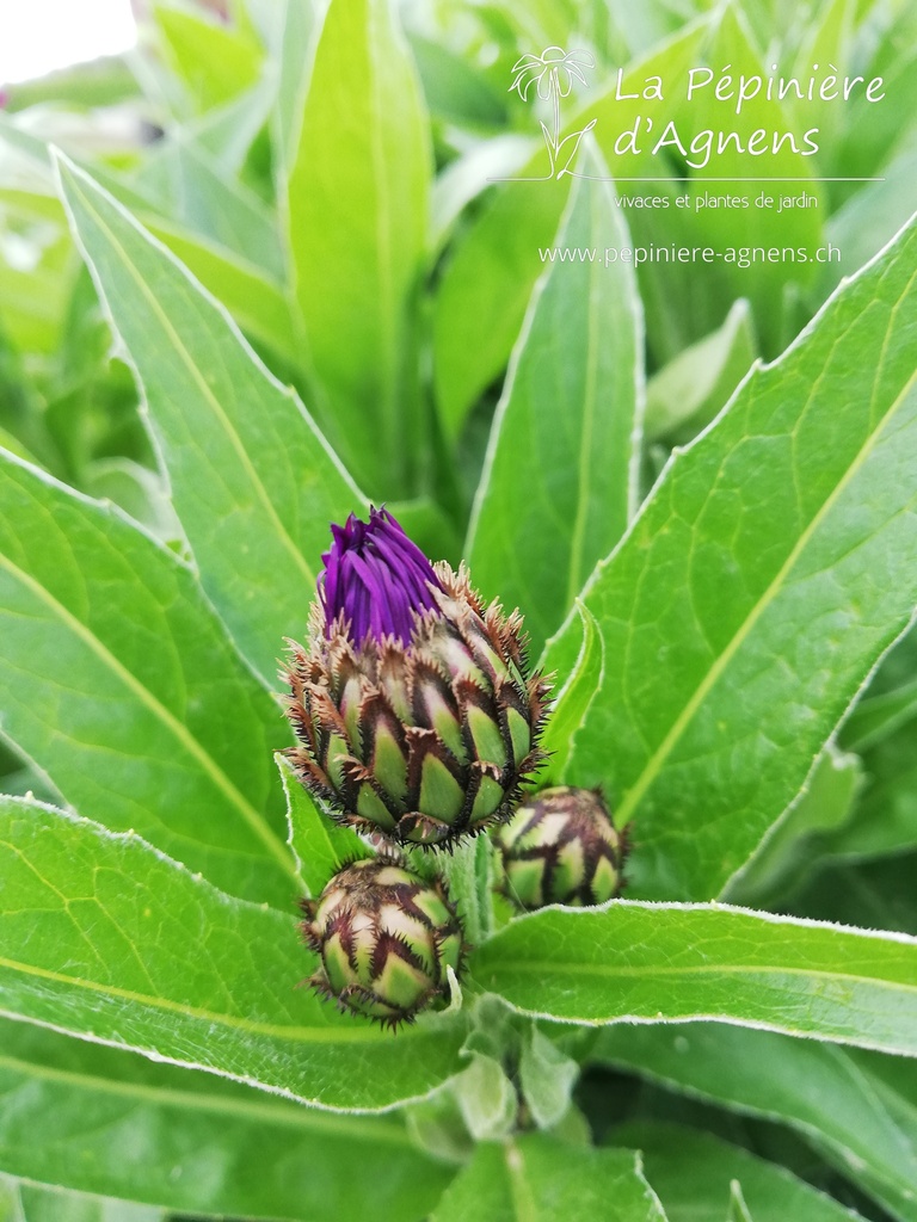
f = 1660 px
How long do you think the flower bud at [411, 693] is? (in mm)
25 mm
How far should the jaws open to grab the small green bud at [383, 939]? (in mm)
13 mm
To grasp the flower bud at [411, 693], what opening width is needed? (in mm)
18 mm
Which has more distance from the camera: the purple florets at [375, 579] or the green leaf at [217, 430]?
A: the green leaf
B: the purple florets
A
